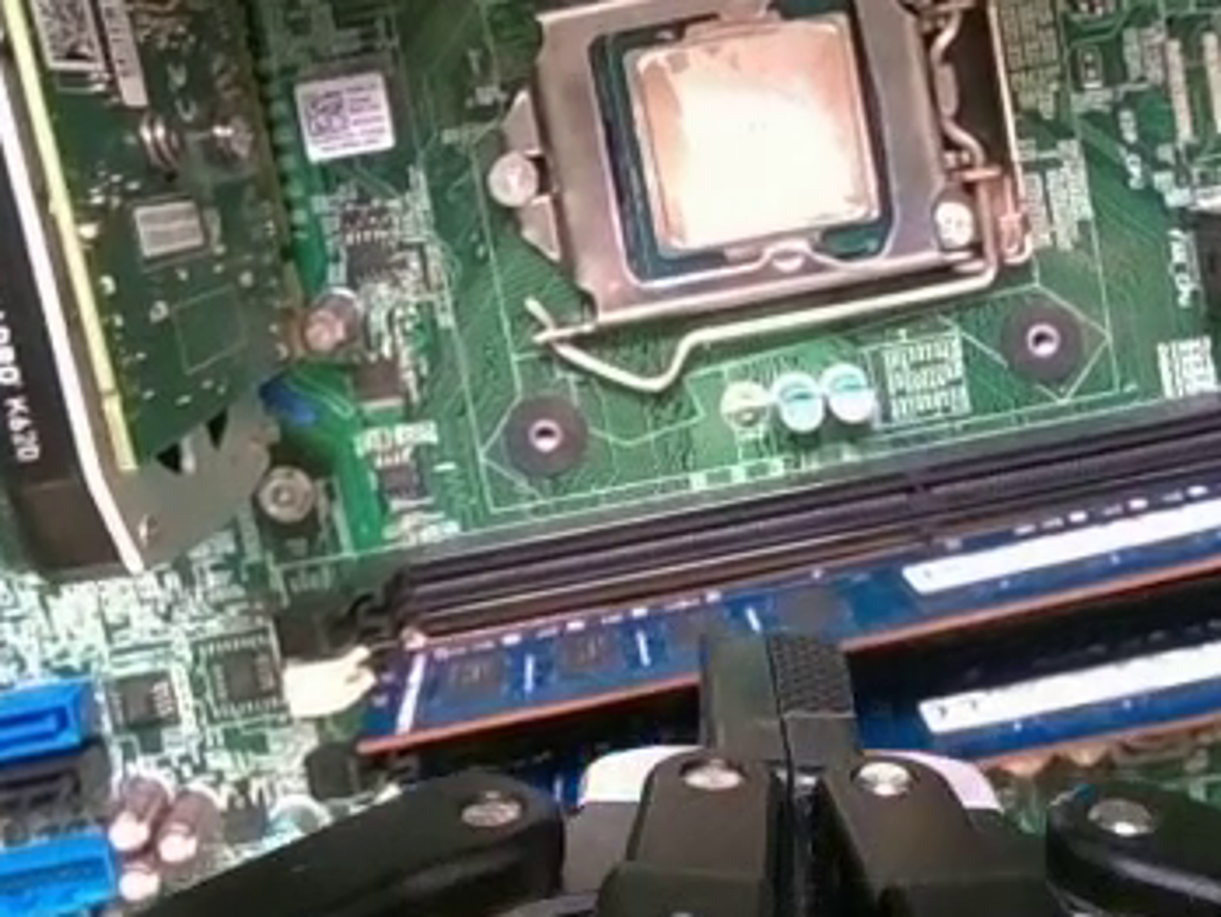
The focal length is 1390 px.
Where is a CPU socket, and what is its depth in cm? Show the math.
Pixel: (774, 138)
Edges: (508, 206), (1007, 95)
Size in pixels = √((1007 - 508)² + (206 - 95)²) = 511 px
True size ≈ 7.4 cm
Depth = focal length × true size / size in pixels = 1390 × 7.4 / 511 = 20.1 cm
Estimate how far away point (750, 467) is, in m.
0.205
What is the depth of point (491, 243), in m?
0.202
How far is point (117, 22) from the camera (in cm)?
14.9
